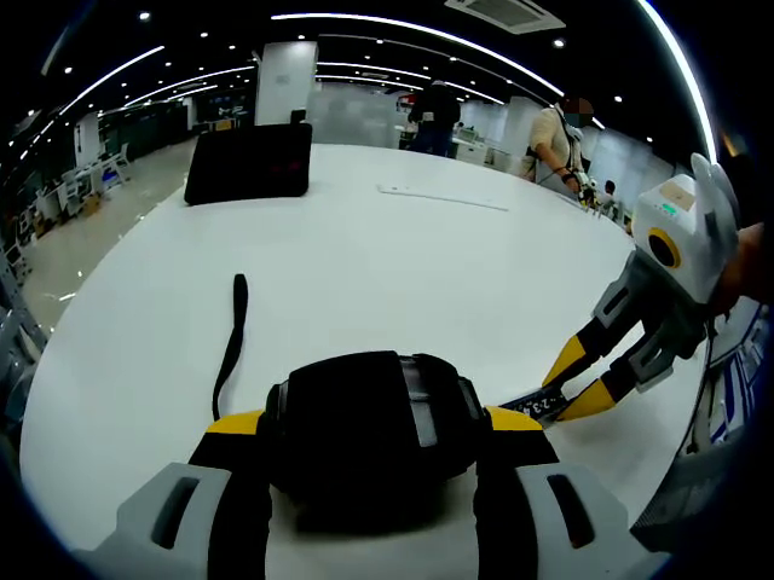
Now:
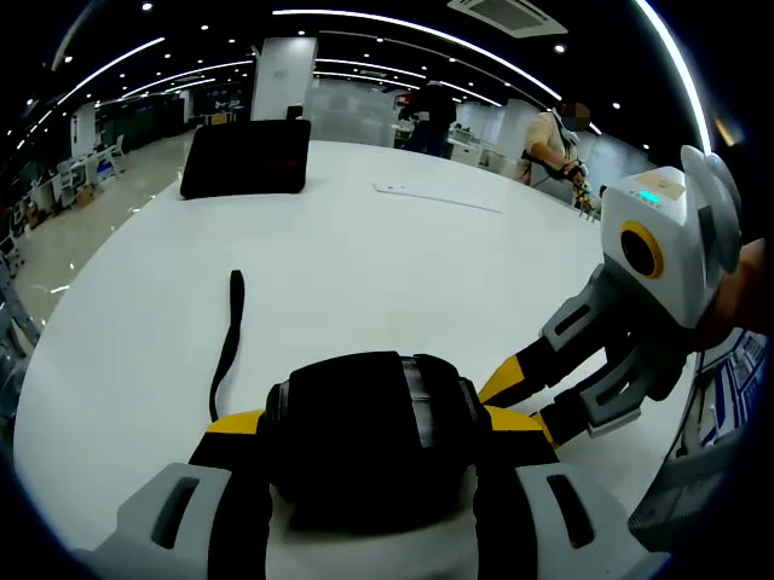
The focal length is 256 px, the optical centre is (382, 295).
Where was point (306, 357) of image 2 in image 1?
[307, 357]
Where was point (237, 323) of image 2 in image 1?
[241, 325]
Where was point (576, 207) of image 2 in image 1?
[582, 203]
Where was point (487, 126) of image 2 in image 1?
[491, 124]
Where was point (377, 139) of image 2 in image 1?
[381, 141]
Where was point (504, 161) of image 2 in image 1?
[510, 159]
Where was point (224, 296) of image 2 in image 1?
[227, 299]
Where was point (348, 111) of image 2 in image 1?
[351, 114]
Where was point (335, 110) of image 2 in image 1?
[337, 113]
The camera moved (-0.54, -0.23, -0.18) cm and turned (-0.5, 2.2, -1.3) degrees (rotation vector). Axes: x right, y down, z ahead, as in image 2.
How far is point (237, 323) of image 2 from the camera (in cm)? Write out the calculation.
Same point in image 1: (241, 325)
Lens distortion: too large to triangulate
Depth by eye ≈ 17.2 cm
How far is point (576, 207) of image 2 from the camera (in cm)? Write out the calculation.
Same point in image 1: (582, 203)
Lens distortion: too large to triangulate
Depth by eye ≈ 121.4 cm
